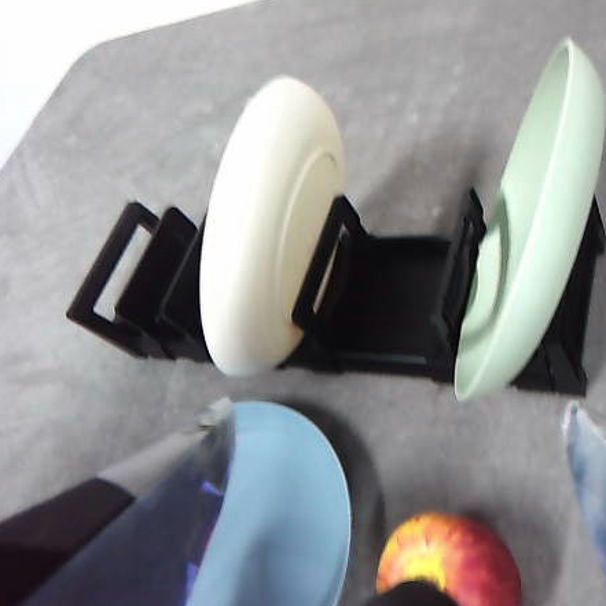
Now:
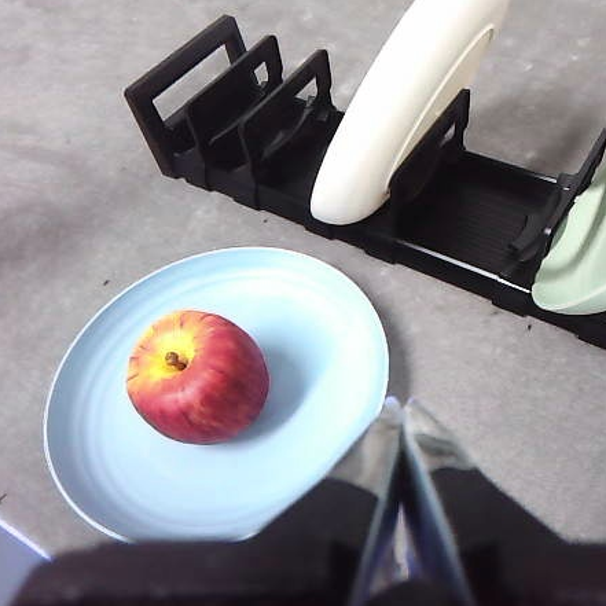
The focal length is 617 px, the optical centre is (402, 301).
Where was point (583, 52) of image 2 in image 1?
[461, 80]
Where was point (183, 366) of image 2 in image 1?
hidden
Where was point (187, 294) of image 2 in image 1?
hidden
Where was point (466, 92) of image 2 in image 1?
[341, 198]
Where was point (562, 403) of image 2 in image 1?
[520, 463]
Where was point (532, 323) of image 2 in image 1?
hidden
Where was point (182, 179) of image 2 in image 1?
[150, 357]
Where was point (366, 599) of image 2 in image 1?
on the gripper
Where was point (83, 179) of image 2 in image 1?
[75, 388]
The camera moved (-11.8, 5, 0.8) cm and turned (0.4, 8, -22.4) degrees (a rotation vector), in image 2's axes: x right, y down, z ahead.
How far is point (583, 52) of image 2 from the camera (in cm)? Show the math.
In image 1: (461, 80)
Lens distortion: small
With the camera's turn undone = (461, 80) rotated by (-0.4, -8, 22.4) degrees = (454, 110)
Parallax in x = 454 − 583 = -129 px
Pixels from centre = 454 − 402 = 52 px
Depth = (focal length × move right − pixels from centre × move ahead) / parallax = (617 × (-11.8) − 52 × 0.8) / (-129) = (-7280.6 − 41.6) / (-129) = -7322.2 / (-129) = 56.8 cm
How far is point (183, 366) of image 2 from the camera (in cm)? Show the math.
In image 1: hidden, so can't triangulate
Depth by eye ≈ 31.5 cm
